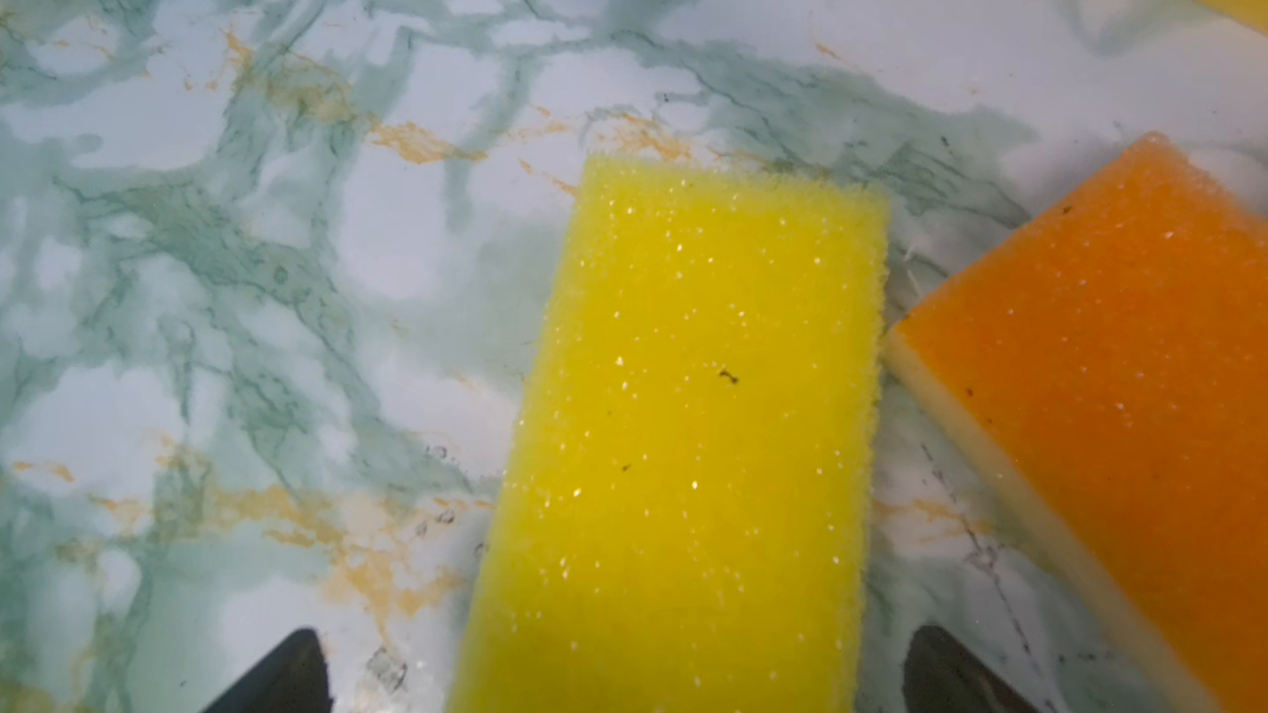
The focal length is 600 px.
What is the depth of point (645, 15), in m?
0.19
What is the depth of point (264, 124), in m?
0.19
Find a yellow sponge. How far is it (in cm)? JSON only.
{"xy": [658, 653], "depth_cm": 10.8}
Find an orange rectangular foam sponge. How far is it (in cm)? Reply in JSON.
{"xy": [1155, 372], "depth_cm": 11.7}
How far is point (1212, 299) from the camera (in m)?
0.12
